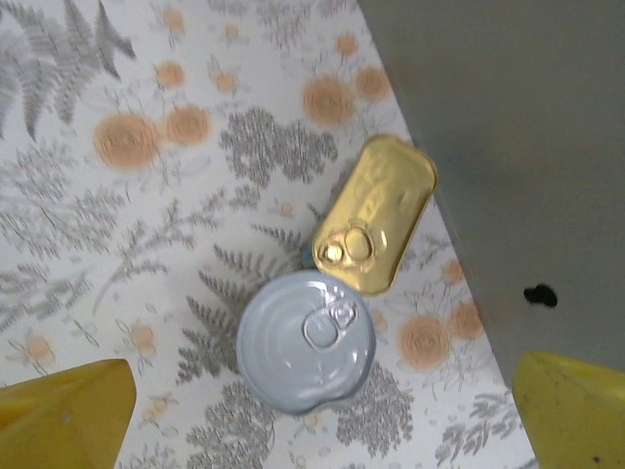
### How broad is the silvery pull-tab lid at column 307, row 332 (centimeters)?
7.4 centimeters

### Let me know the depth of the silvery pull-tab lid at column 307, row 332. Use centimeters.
20.0 centimeters

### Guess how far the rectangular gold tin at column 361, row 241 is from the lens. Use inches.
9.0 inches

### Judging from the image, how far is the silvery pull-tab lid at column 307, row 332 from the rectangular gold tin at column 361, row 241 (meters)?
0.064 meters

